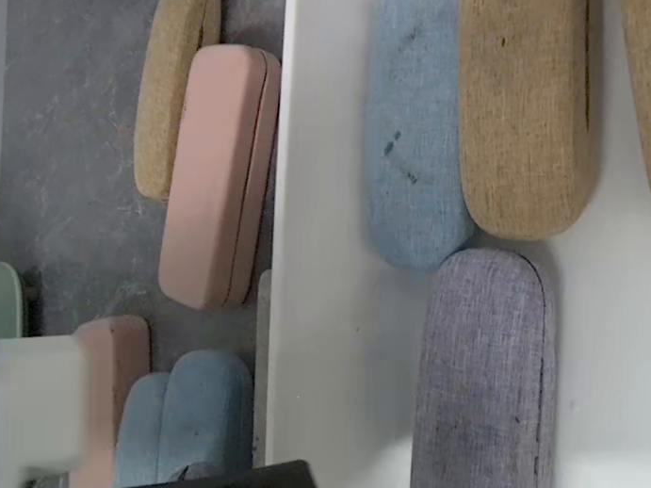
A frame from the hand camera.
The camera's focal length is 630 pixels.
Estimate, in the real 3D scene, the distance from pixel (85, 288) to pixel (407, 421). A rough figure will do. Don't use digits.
Three hundred eighty-five millimetres
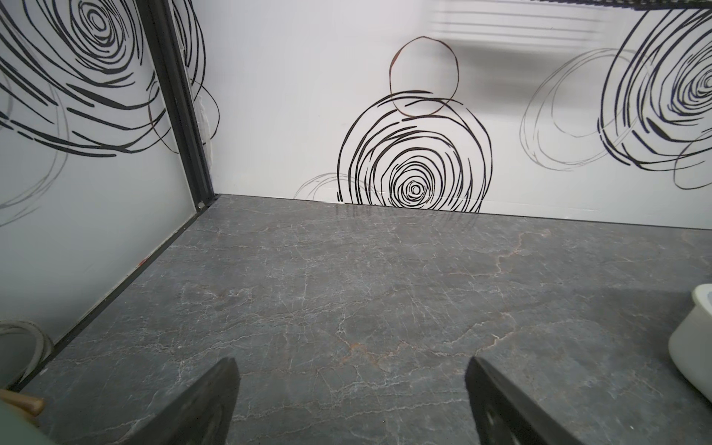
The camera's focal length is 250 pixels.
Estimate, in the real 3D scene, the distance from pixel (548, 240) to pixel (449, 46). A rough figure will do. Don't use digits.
Three hundred forty-eight millimetres
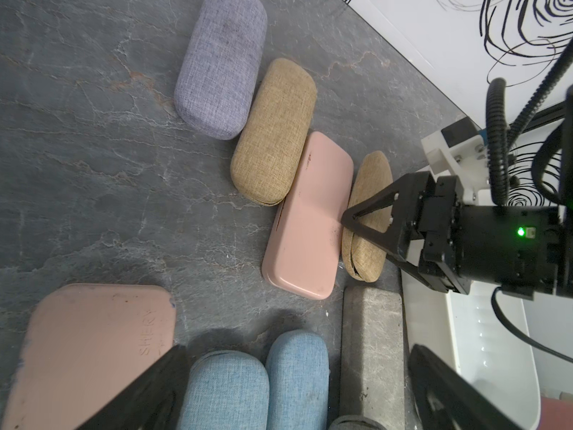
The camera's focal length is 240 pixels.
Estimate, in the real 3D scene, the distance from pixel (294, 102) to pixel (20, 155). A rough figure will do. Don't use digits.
Two hundred nine millimetres
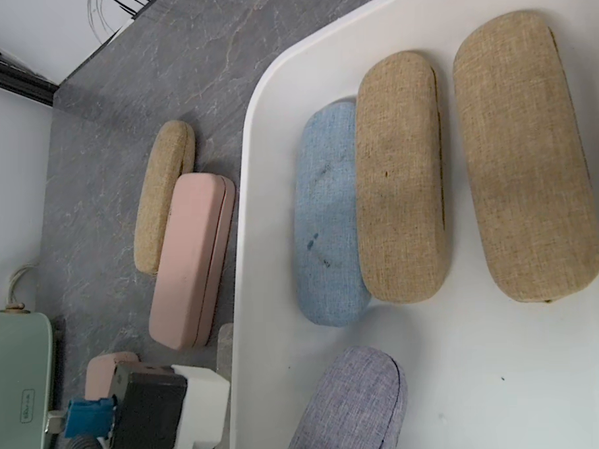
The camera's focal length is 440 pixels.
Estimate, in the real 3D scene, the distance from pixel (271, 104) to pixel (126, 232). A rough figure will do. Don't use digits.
Three hundred twenty-eight millimetres
